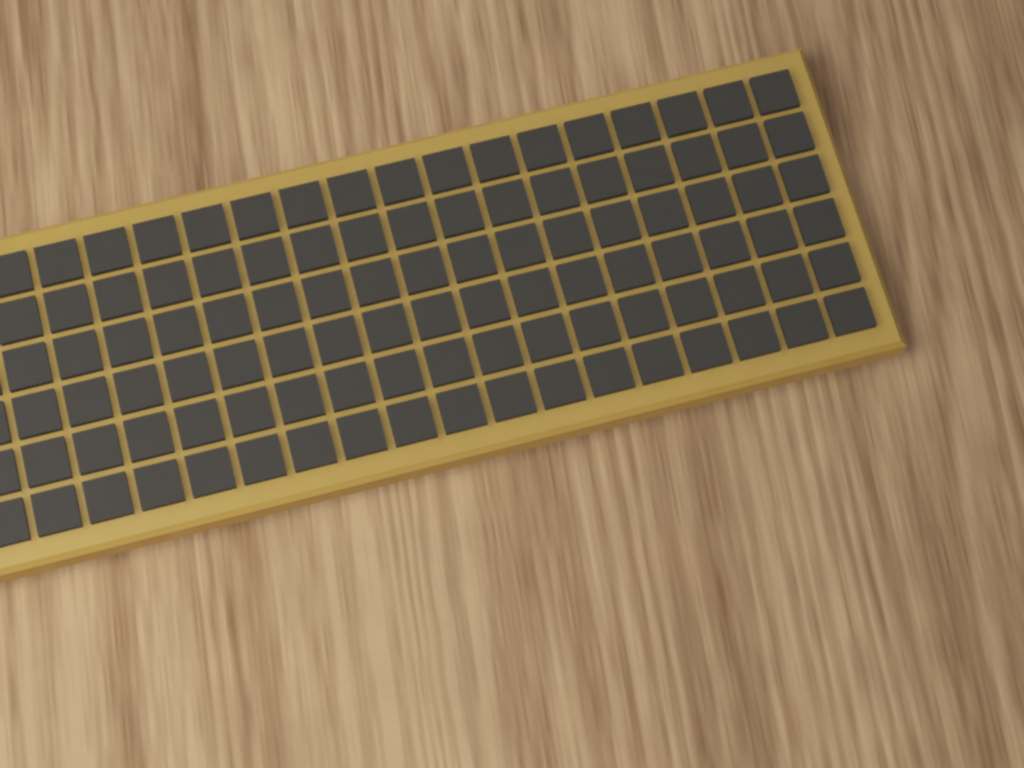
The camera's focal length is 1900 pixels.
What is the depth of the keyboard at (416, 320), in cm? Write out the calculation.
True span ≈ 13.1 cm
Endpoints: (373, 150), (454, 467)
Span in pixels = √((454 − 373)² + (467 − 150)²) = 327 px
Depth = focal length × true span ÷ span in pixels = 1900 × 13.1 ÷ 327 = 76.1 cm
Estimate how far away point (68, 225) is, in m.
0.727
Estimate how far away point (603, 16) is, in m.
0.775
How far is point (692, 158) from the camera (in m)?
0.737
